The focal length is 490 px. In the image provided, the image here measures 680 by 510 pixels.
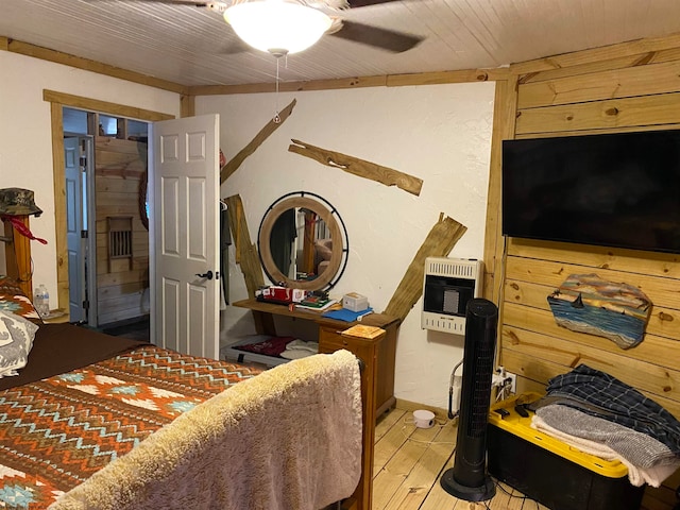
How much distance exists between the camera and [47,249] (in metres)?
3.19

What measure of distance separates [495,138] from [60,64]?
2820 millimetres

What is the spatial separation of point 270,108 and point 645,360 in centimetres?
302

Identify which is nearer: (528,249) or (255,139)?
(528,249)

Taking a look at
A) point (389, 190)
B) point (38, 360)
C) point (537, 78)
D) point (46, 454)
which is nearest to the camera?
point (46, 454)

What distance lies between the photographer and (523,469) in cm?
247

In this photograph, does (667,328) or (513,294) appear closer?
(667,328)

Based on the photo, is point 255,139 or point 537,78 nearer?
point 537,78

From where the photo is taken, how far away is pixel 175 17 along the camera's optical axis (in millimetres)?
2322

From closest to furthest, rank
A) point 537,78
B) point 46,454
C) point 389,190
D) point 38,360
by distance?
1. point 46,454
2. point 38,360
3. point 537,78
4. point 389,190

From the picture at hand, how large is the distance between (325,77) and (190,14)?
1.36 meters

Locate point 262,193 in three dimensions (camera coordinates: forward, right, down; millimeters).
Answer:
(3953, -625, -495)

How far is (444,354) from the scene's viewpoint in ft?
10.9

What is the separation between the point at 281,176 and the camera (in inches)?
152

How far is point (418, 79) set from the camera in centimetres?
323

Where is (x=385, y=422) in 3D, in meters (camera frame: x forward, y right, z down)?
(3.30, 0.31, 1.13)

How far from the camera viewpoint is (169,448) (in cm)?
104

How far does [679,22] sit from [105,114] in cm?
346

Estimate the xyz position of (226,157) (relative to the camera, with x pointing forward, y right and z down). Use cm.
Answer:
(410, -95, -82)

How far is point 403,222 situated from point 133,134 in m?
3.51

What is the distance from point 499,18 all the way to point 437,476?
2.34m

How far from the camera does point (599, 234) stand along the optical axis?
246 cm

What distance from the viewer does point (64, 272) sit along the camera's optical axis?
3.30m
